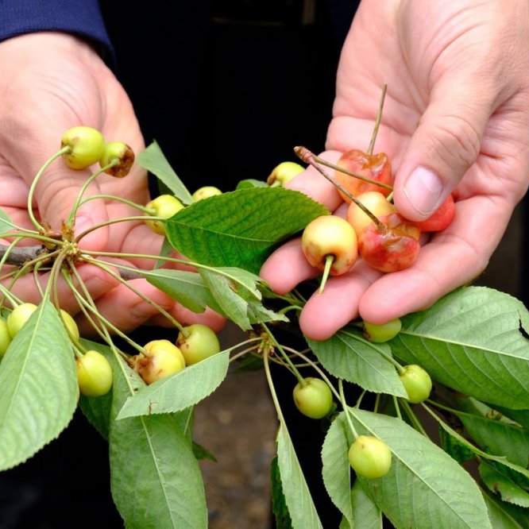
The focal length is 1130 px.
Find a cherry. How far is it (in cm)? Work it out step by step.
Location: (390, 243)
Edge pixels: (360, 253), (420, 233)
Size in the image = sqrt((420 - 360)^2 + (253 - 233)^2) = 63 px
Actual size ≈ 2.2 cm
Depth = focal length * actual size / size in the image = 1130 * 2.2 / 63 = 39.5 cm
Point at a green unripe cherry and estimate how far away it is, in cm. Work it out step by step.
Location: (159, 361)
Edge pixels: (136, 369), (181, 352)
Size in the image = sqrt((181 - 136)^2 + (369 - 352)^2) = 48 px
Actual size ≈ 1.6 cm
Depth = focal length * actual size / size in the image = 1130 * 1.6 / 48 = 37.7 cm
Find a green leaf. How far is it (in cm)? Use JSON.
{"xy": [500, 353], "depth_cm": 37.6}
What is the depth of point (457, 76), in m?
0.411
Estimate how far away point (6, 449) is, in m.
0.307
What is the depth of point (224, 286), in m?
0.357
